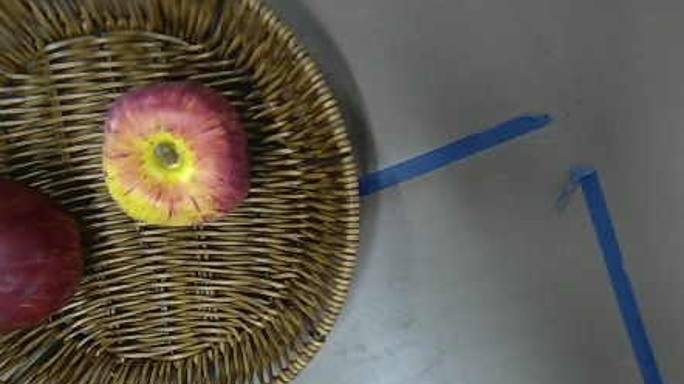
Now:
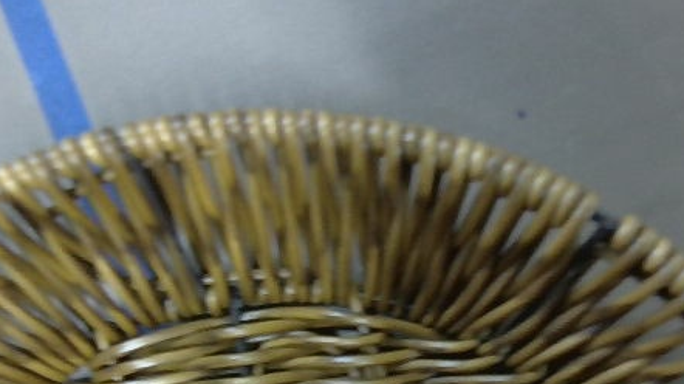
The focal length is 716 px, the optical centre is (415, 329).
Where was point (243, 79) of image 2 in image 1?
out of view
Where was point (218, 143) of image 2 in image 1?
out of view
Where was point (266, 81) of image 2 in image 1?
out of view
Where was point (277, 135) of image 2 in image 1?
out of view
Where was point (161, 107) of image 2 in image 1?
out of view
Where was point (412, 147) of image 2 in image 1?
out of view
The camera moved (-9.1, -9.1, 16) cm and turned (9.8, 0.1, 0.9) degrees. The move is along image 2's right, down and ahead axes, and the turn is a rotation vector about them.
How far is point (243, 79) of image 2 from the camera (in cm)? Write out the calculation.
In image 1: out of view, so can't triangulate
Depth by eye: about 17.3 cm
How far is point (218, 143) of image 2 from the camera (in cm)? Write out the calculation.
In image 1: out of view, so can't triangulate
Depth by eye: about 13.7 cm
